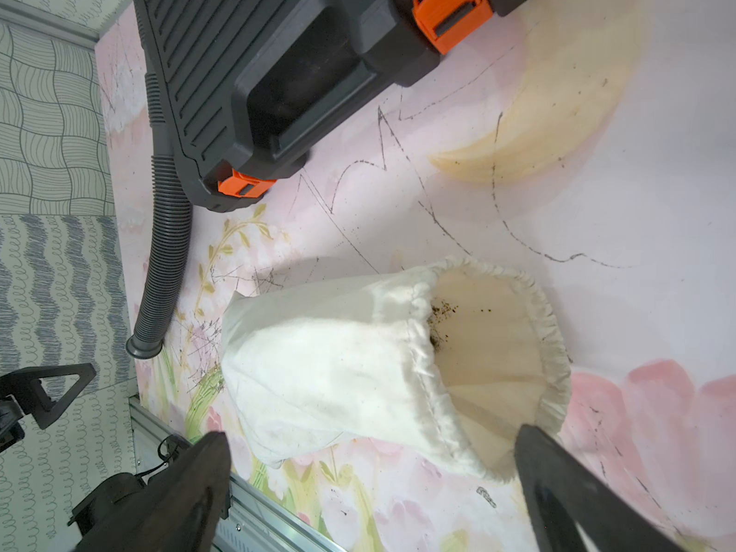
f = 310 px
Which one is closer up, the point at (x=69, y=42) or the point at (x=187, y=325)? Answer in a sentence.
For the point at (x=69, y=42) versus the point at (x=187, y=325), closer to the camera is the point at (x=187, y=325).

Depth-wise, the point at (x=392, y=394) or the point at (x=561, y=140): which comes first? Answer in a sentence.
In the comparison between the point at (x=392, y=394) and the point at (x=561, y=140), the closer to the camera is the point at (x=392, y=394).

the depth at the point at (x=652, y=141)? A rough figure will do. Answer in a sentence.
The range from the camera to the point at (x=652, y=141) is 173 millimeters.

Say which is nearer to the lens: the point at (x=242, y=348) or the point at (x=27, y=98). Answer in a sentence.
Comparing the point at (x=242, y=348) with the point at (x=27, y=98), the nearer to the camera is the point at (x=242, y=348).

